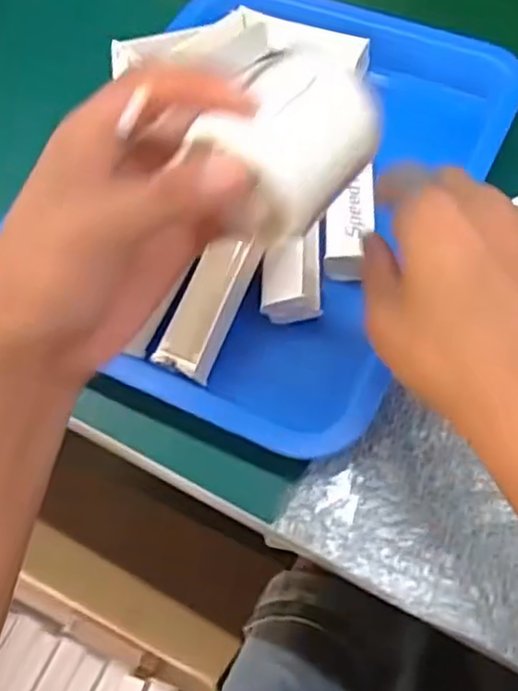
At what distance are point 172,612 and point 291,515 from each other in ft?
1.256

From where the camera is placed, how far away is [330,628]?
0.601 meters

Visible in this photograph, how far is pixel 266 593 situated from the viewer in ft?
2.213

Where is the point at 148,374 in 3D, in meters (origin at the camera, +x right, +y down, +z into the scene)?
(-0.059, 0.015, 0.389)

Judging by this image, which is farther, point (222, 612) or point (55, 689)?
point (55, 689)

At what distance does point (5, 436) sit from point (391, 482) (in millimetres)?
196

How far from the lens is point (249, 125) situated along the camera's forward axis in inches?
9.72

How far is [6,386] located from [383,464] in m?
0.199

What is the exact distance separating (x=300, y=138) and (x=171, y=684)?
758 mm

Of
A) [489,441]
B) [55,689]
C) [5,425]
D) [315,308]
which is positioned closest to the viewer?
[489,441]

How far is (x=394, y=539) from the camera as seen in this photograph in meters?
0.364

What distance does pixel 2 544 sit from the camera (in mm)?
318

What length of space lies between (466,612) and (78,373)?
21.8cm

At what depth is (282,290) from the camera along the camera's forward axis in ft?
1.340

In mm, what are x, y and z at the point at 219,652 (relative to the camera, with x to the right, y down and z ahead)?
(-37, 295, 695)

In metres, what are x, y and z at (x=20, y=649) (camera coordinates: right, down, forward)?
(-0.288, 0.371, 0.902)

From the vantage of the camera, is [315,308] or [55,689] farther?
[55,689]

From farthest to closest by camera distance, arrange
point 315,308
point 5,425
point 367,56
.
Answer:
point 367,56, point 315,308, point 5,425

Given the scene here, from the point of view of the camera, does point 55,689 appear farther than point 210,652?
Yes

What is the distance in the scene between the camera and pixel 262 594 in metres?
0.681

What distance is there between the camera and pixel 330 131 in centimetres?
24.9

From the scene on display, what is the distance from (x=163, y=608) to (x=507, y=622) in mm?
442

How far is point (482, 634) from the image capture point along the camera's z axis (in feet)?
1.100
